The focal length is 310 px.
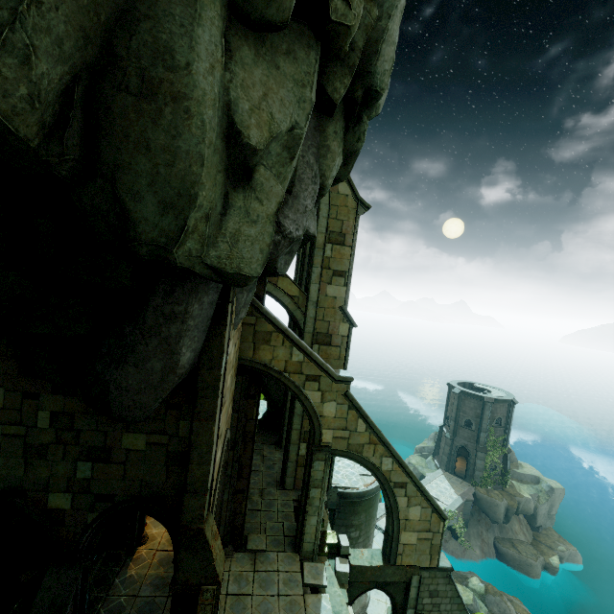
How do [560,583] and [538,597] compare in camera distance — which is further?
[560,583]

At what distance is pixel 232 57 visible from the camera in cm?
535

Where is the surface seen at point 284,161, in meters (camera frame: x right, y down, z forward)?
(-0.49, -3.18, 6.71)

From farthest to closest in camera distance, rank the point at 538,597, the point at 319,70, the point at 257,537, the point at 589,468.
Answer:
the point at 589,468 → the point at 538,597 → the point at 257,537 → the point at 319,70

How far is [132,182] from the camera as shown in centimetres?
517

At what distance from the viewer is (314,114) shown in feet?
28.0

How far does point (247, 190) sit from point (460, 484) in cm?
3947

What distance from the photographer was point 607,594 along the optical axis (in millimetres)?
34594

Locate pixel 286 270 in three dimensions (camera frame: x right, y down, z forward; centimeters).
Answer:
(-61, -110, 912)

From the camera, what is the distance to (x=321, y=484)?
12.3 metres

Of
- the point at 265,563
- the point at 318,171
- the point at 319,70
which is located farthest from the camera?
the point at 265,563

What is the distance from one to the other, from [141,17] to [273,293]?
39.3 feet

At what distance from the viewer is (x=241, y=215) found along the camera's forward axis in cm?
618

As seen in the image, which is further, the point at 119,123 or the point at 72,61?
the point at 119,123

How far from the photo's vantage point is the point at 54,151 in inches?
172

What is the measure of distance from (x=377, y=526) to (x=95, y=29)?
105ft

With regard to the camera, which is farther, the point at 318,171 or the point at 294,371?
the point at 294,371

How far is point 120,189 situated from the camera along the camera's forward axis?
5168 millimetres

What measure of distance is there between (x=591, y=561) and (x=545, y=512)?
66.6 feet

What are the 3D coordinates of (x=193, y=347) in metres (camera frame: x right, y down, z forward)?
(-2.65, 0.95, 7.15)

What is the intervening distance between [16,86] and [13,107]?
245 mm

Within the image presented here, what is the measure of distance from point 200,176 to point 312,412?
961 centimetres

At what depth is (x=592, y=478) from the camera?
62812 millimetres
